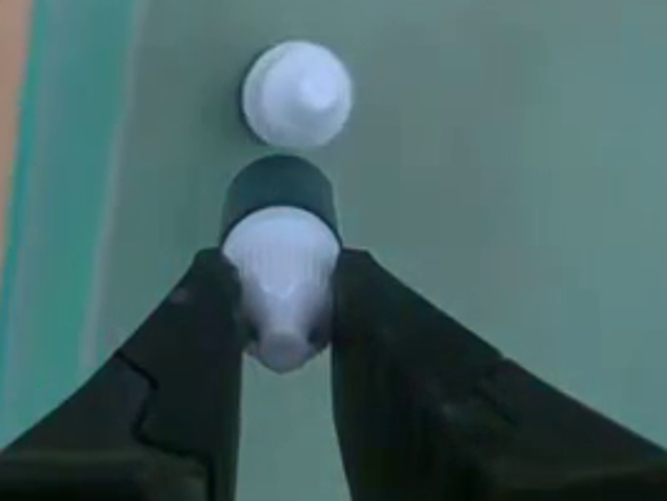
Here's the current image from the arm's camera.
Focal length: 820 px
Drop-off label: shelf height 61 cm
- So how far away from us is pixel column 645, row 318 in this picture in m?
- Around 0.186 m.
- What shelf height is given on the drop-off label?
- 61 cm
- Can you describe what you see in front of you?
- Two dark gripper fingers reach in from the bottom and come together around a small object with a white tapered top and a dark part. Another white, rounded item with a pointed centre is just beyond it. The background is a plain grey-green surface, with a teal band and a strip of orange along the left side.
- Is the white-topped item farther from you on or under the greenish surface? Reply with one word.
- On
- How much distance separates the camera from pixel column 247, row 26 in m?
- Around 0.159 m.
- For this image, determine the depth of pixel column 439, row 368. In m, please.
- Around 0.077 m.
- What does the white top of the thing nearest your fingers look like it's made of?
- It looks like it's made of plastic.
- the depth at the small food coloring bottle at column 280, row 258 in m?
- Around 0.101 m.
